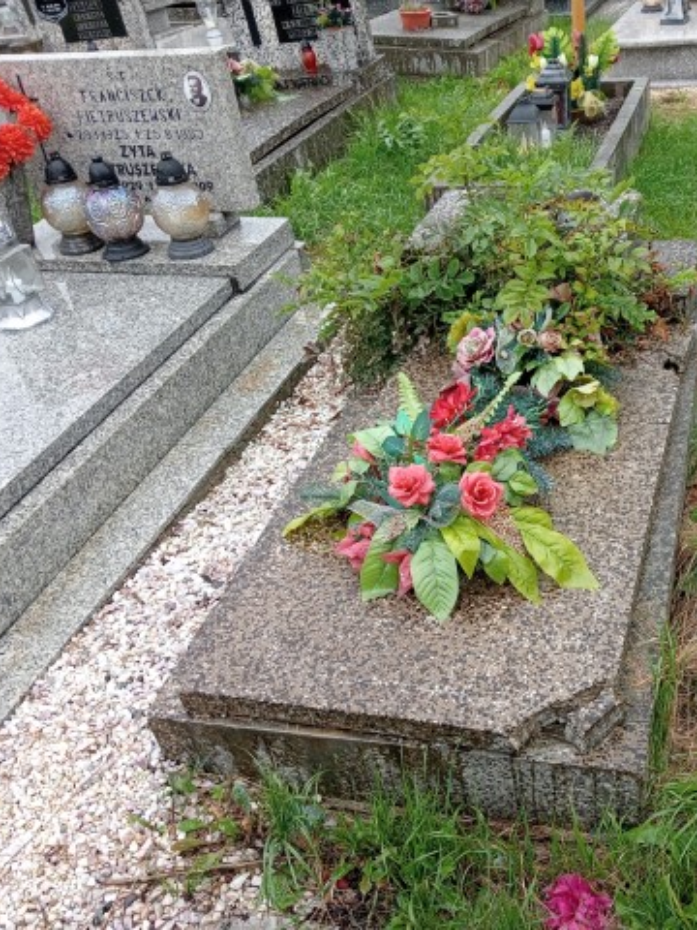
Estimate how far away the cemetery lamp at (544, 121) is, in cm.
492.3
